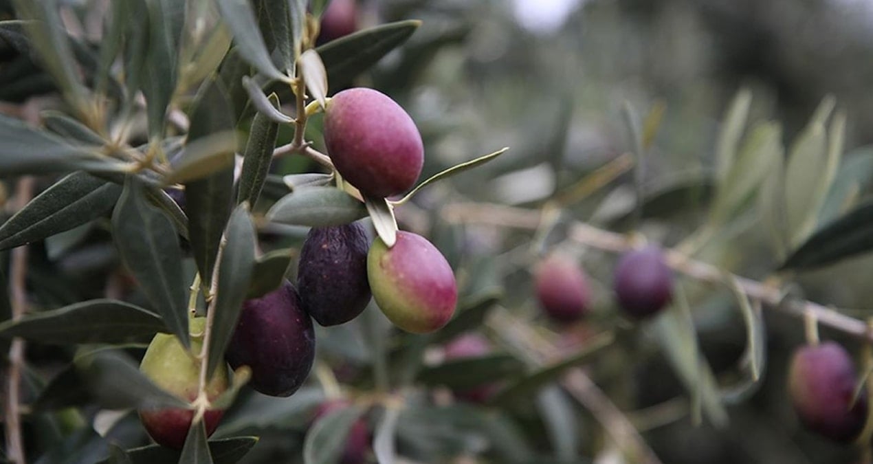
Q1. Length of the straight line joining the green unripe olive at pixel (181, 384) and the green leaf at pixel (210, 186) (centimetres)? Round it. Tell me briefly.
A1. About 4 cm.

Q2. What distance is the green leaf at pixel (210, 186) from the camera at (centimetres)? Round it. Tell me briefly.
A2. Close to 23 cm.

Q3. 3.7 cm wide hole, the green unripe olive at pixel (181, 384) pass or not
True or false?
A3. true

